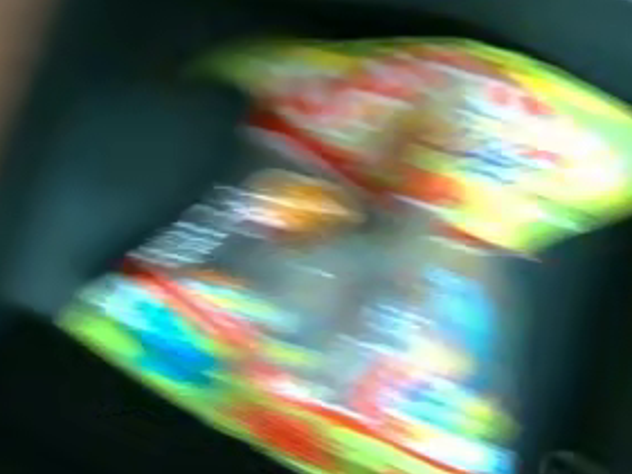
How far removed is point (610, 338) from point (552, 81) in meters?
0.091

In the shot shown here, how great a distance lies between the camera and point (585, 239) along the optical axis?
26.3 centimetres

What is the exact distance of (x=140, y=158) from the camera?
0.254 metres

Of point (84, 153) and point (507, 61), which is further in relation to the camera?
point (84, 153)

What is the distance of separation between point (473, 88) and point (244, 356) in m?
0.099

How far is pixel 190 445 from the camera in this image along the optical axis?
0.250 m

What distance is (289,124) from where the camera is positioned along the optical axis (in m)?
0.223

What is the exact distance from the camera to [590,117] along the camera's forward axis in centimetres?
21.6

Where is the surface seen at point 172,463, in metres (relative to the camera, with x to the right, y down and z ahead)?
(-0.050, 0.079, 0.248)

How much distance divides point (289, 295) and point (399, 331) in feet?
0.106

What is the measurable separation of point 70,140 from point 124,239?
4.1cm

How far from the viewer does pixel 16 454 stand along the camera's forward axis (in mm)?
234

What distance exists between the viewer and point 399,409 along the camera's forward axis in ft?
0.698

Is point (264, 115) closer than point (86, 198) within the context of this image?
Yes

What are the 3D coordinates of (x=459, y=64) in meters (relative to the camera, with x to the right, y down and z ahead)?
(0.039, -0.048, 0.213)

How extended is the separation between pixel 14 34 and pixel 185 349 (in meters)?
0.135

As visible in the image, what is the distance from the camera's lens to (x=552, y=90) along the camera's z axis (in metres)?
0.214

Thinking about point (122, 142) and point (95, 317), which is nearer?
point (95, 317)

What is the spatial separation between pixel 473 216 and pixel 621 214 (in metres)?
0.074

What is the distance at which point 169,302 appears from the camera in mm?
214

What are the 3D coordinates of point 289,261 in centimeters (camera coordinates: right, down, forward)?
(-0.9, 0.7, 21.6)
